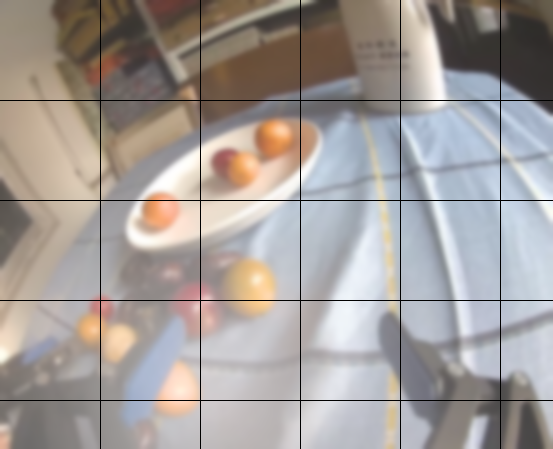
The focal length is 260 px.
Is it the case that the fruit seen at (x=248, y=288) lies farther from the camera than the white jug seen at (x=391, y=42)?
no

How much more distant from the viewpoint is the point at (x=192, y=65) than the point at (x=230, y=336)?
896 millimetres

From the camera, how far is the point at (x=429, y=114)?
298 millimetres

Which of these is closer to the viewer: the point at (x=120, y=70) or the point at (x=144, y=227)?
the point at (x=144, y=227)

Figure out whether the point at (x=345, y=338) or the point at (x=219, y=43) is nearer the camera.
the point at (x=345, y=338)

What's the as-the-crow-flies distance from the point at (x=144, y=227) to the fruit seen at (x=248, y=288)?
205 millimetres

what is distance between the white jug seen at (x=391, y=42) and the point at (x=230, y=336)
376 millimetres

